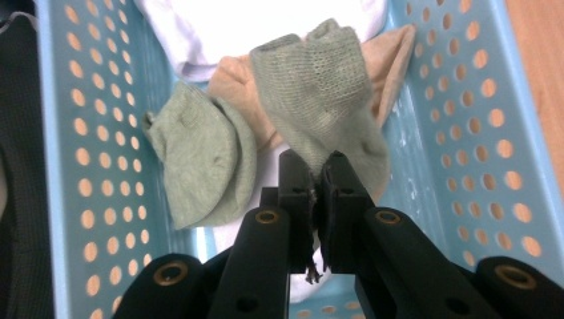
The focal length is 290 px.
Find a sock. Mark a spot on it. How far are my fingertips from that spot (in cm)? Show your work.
Where the fingertips would meet: at (304, 176), depth ~ 11.2 cm
Sock: at (190, 134), depth ~ 16.8 cm
Ahead = object depth - fingertip depth = 16.8 - 11.2 = 5.6 cm
Right of the fingertips ~ -6.2 cm
Down from the fingertips ~ -2.1 cm
Straight-line distance = sqrt(ahead**2 + right**2 + down**2) = sqrt(5.6**2 + (-6.2)**2 + (-2.1)**2) = 8.6 cm
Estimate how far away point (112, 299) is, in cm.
14.2
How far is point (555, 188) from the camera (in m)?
0.118
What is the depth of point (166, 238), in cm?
19.7
